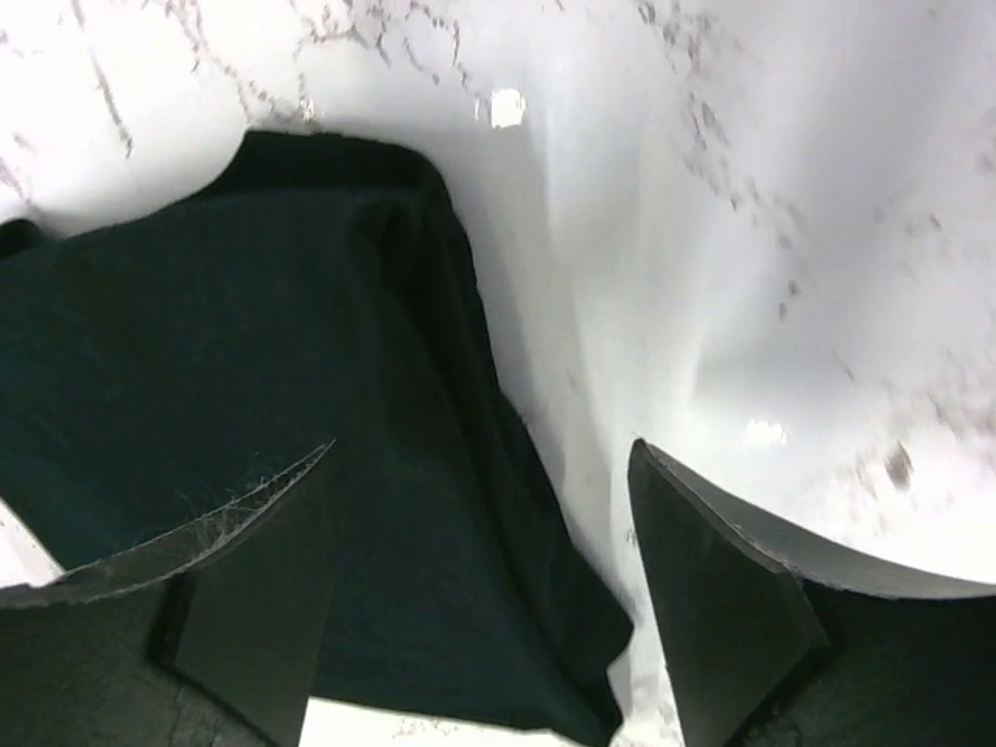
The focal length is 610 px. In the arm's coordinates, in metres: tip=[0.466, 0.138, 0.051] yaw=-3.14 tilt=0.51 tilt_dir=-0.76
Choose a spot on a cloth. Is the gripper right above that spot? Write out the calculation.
Cloth: at (291, 310)
Where the gripper would land: (537, 382)
Error right in the image ≈ -0.067 m
Error up in the image ≈ 0.022 m
Image right, in the arm's axes = (cos(yaw), sin(yaw)) = (cos(-3.14), sin(-3.14)) = (-1.000, -0.002)
Image up, in the arm's axes = (-sin(yaw), cos(yaw)) = (0.002, -1.000)
Move = error right · image right + error up · image up = -0.067 · (-1.000, -0.002) + 0.022 · (0.002, -1.000) = (0.067, -0.022) m
Goal = tip + move = (0.466, 0.138) + (0.067, -0.022) = (0.533, 0.116) m
Distance to move = √(0.067² + (-0.022)²) = 0.071 m
Lined up (within 0.02 m)? 0.071 ≥ 0.02, so no
